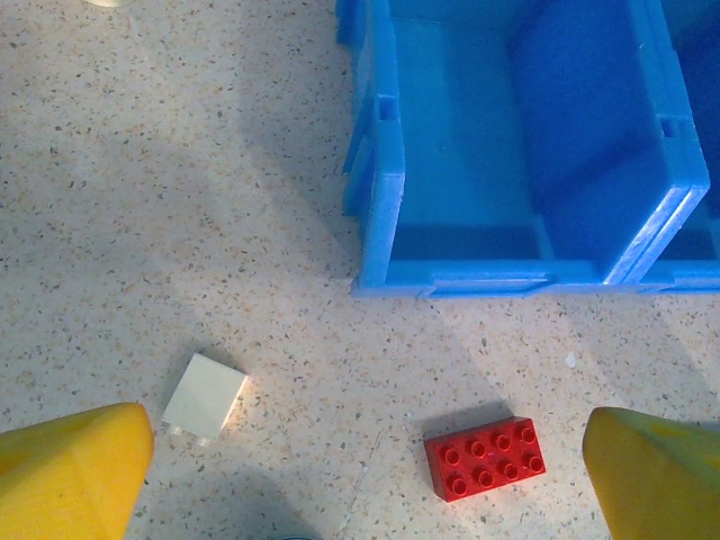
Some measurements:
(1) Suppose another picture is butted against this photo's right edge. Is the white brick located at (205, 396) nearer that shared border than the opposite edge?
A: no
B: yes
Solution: A: no
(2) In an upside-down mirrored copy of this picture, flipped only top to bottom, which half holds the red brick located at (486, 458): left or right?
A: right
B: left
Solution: A: right
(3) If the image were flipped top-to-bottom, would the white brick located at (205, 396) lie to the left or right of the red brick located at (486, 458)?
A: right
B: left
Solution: B: left
